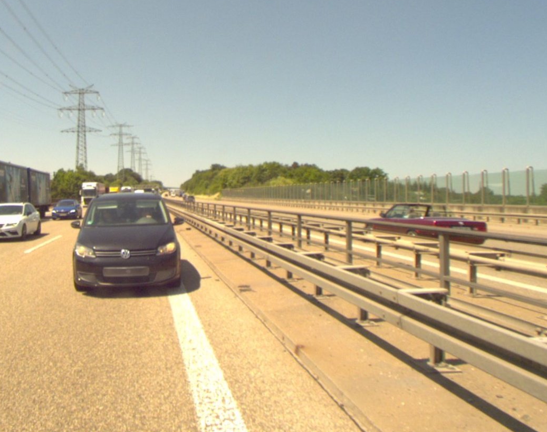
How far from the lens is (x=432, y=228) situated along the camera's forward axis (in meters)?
14.3

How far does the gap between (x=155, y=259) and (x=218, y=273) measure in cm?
229

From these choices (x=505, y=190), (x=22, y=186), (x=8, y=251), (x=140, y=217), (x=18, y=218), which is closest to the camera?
(x=140, y=217)

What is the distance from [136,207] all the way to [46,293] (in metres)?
2.28

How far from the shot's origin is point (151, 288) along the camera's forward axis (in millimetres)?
7026

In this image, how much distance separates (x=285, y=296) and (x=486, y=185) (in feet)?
114

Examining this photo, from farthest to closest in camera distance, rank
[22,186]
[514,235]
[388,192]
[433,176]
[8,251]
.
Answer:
[388,192], [433,176], [22,186], [8,251], [514,235]

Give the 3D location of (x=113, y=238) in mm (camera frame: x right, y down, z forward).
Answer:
(-2574, 364, 7278)

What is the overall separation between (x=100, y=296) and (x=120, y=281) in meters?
1.01

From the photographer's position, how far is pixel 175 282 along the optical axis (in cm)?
779

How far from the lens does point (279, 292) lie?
7.82 m

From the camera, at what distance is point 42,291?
25.7 ft

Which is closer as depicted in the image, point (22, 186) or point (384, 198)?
point (22, 186)

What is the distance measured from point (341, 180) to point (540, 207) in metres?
30.9

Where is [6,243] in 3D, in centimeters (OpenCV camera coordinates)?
(-973, 106, 1564)

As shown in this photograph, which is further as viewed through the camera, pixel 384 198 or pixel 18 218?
pixel 384 198

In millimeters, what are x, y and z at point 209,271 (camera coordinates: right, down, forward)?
(-1442, 1169, 10074)

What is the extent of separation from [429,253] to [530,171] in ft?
96.6

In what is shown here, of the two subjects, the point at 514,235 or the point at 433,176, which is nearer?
the point at 514,235

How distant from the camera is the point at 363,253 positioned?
46.7 ft

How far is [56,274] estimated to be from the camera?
967 cm

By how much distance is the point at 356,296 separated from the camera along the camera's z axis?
465cm

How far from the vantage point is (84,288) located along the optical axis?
674cm
